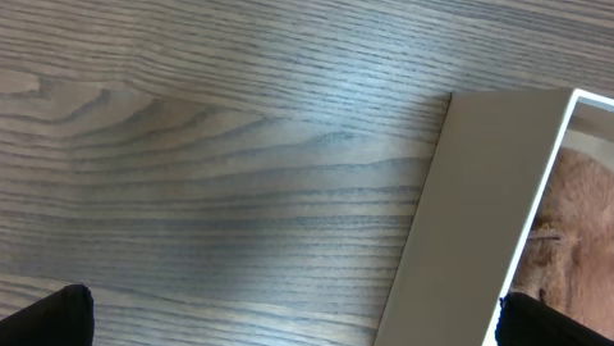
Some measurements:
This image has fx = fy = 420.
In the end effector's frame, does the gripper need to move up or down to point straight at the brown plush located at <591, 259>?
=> down
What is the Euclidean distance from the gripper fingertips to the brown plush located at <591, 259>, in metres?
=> 0.142 metres
